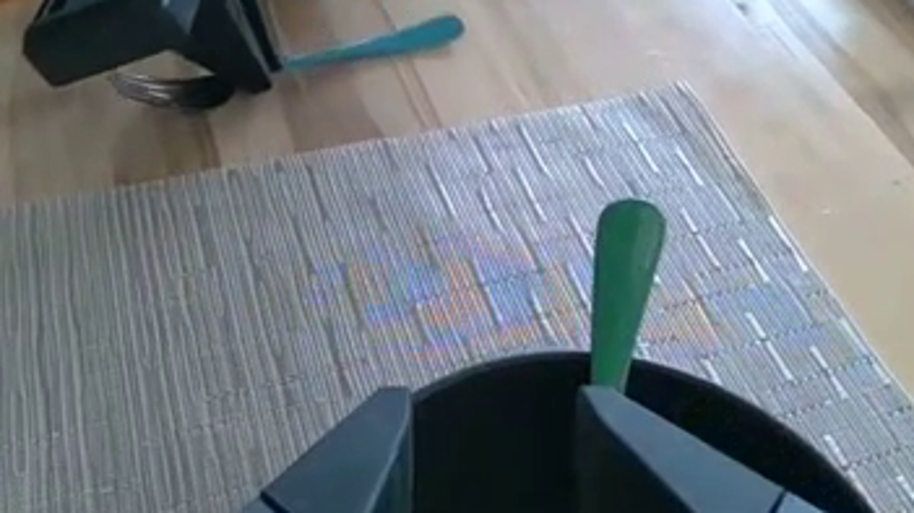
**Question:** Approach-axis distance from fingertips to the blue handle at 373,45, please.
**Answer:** 33.0 cm

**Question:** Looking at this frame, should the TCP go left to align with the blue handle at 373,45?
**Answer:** yes

